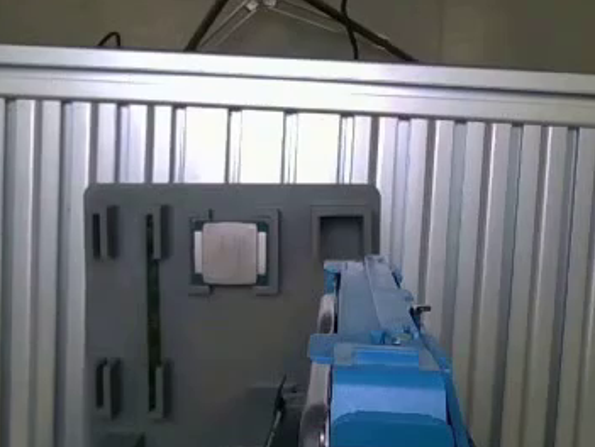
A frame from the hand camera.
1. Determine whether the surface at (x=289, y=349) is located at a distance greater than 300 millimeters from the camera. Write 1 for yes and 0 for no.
1
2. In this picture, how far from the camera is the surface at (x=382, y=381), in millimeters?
roughly 117 millimeters
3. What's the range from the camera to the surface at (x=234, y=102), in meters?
roughly 0.466 meters
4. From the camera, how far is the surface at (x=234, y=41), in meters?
roughly 1.186 meters
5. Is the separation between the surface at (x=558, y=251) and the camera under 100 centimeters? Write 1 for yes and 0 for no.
1
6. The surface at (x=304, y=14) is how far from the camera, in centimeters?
roughly 116.6 centimeters
